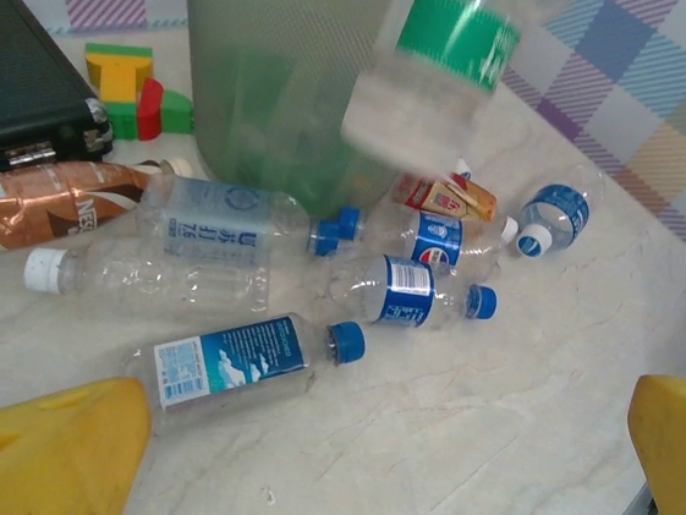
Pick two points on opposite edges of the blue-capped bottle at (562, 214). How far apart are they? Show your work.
True size ≈ 6.0 cm
Opposite edges: (538, 192), (581, 231)
Size in pixels = √((581 − 538)² + (231 − 192)²) = 58 px
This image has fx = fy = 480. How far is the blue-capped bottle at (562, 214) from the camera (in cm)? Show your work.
Depth = focal length × true size ÷ size in pixels = 480 × 6.0 ÷ 58 = 49.7 cm
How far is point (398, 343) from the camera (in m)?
0.41
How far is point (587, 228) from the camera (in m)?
0.59
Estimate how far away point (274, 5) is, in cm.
29.4
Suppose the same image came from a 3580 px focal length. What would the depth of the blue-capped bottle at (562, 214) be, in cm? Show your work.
Depth = focal length × true size ÷ size in pixels = 3580 × 6.0 ÷ 58 = 370.3 cm
